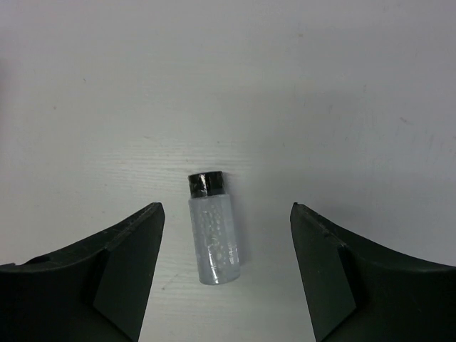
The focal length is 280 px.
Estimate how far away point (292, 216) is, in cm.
14.4
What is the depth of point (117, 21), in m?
0.28
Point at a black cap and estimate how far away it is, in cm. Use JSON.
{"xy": [206, 184], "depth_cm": 23.1}
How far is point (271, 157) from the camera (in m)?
0.26
